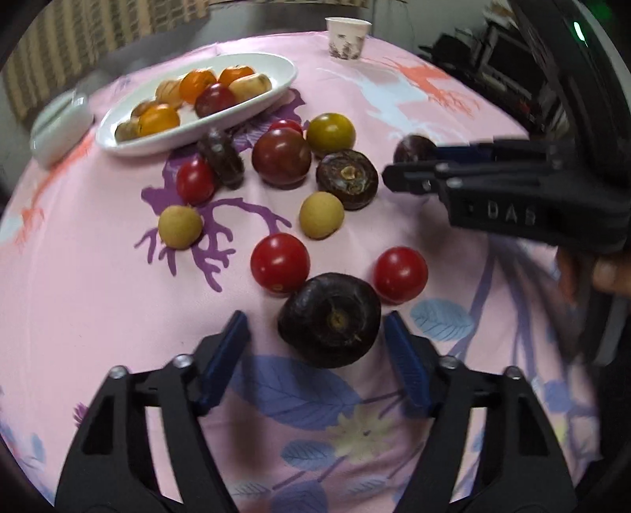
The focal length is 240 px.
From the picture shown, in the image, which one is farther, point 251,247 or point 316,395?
point 251,247

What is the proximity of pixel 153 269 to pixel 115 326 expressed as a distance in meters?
0.047

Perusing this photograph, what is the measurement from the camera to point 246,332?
0.110 meters

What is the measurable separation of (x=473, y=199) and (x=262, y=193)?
13.1 cm

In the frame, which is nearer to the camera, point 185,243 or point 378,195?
point 185,243

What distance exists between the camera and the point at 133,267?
12.9 centimetres

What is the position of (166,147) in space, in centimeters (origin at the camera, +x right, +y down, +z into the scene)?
(-12.7, -8.7, 16.5)

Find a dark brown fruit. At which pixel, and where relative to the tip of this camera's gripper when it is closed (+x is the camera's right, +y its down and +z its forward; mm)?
[330,319], offset (7, -4, -27)

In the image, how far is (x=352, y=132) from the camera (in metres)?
0.165

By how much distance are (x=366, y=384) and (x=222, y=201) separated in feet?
0.478

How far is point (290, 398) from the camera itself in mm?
102

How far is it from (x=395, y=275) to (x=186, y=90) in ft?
0.882

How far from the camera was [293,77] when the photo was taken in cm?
20.2

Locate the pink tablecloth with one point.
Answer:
(99, 276)

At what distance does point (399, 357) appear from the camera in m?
0.092

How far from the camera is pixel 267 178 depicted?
0.154 m

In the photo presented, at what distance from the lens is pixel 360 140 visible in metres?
0.203

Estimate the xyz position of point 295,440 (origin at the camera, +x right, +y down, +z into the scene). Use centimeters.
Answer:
(-0.9, 9.2, 9.0)

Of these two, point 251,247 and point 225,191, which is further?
point 225,191
